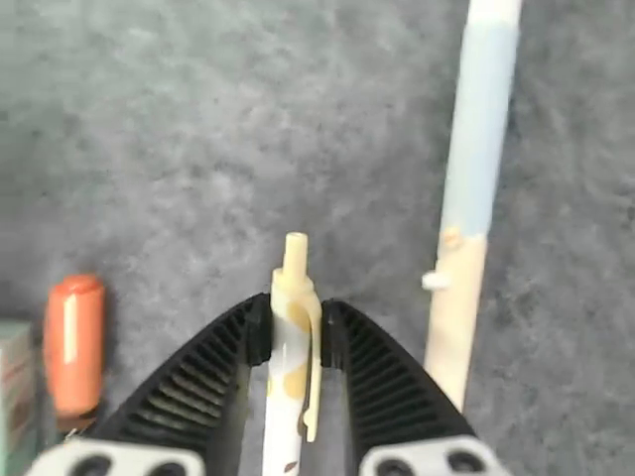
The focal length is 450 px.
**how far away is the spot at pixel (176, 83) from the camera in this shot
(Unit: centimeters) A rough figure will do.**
12 cm

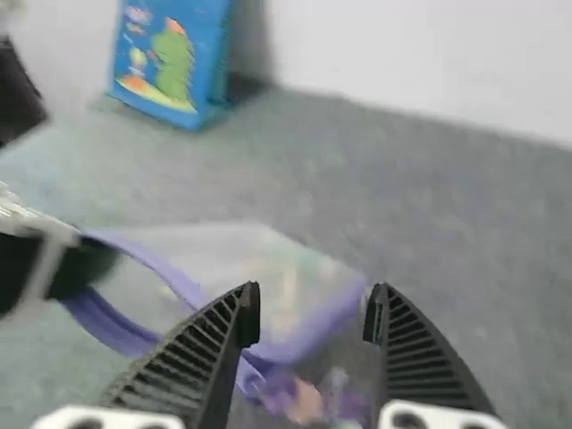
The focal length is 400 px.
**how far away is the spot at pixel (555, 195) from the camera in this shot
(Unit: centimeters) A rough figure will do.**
38 cm

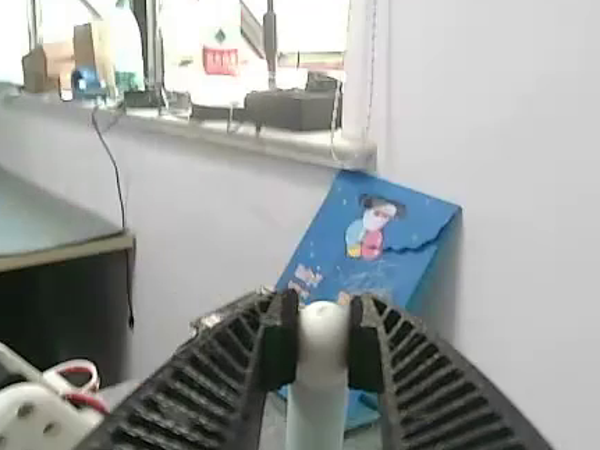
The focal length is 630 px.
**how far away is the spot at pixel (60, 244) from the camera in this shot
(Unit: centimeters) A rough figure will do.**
138 cm

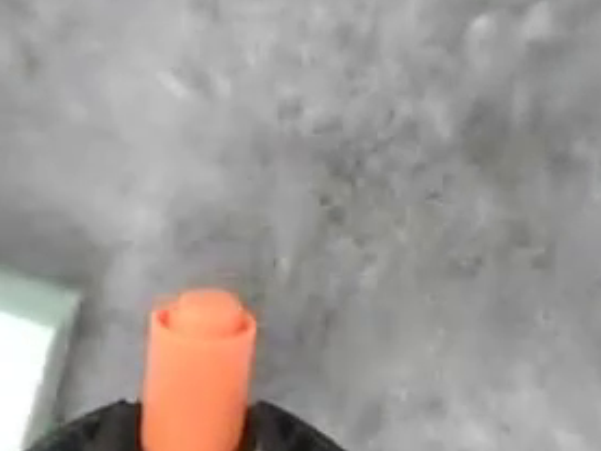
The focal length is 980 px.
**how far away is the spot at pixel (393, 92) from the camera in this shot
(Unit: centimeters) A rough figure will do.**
13 cm

